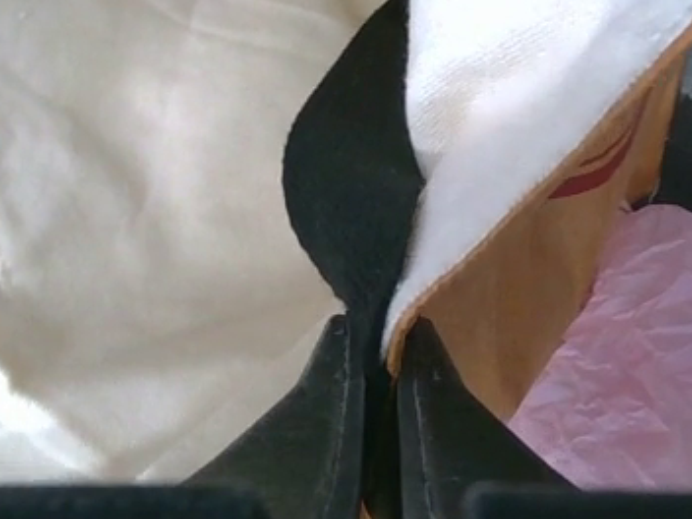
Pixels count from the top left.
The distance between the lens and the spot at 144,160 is 25.2 centimetres.
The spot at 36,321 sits 23.5 centimetres from the camera.
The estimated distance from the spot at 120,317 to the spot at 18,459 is 4.4 centimetres.
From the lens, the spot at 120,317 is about 24.1 centimetres away.
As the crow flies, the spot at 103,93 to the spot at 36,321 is 6.8 centimetres.
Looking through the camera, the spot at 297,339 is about 23.9 centimetres away.
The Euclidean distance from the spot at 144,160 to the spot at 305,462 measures 18.3 centimetres.
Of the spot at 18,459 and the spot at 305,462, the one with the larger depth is the spot at 18,459.
